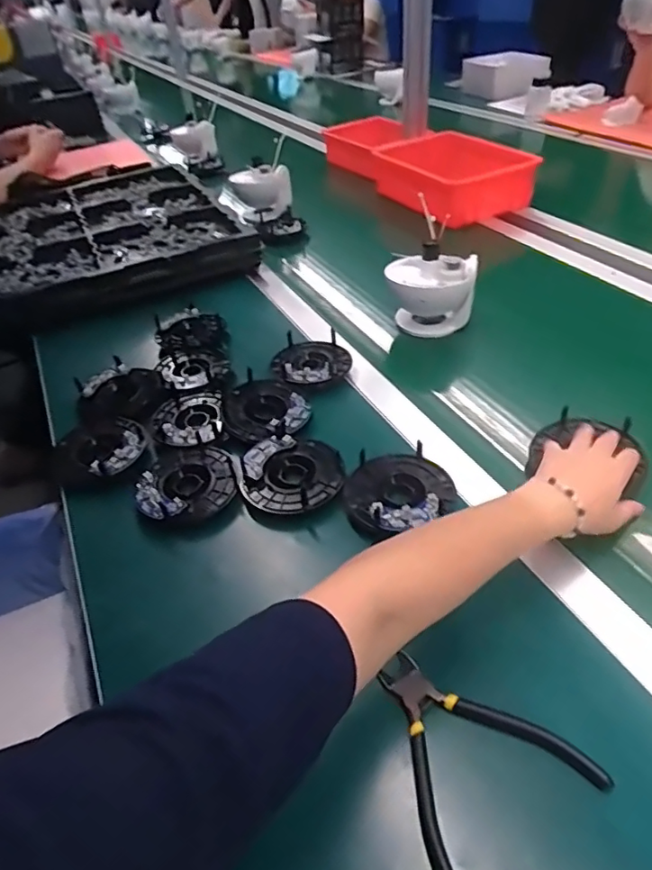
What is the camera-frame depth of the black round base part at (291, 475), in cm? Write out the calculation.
Edge pixels: (237, 477), (345, 477)
Real span across the view ≈ 11.0 cm
Apparent span = 345 - 237 = 108 px
Focal length ≈ 550 px
Distance from the camera = focal length · real span / apparent span = 550 · 11.0 / 108 = 56.0 cm
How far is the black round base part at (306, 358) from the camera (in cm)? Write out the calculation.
Edge pixels: (270, 361), (352, 361)
Real span across the view ≈ 10.5 cm
Apparent span = 352 - 270 = 82 px
Distance from the camera = focal length · real span / apparent span = 550 · 10.5 / 82 = 70.4 cm
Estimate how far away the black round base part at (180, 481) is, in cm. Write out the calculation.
Edge pixels: (135, 486), (238, 486)
Real span across the view ≈ 10.3 cm
Apparent span = 238 - 135 = 103 px
Distance from the camera = focal length · real span / apparent span = 550 · 10.3 / 103 = 55.0 cm
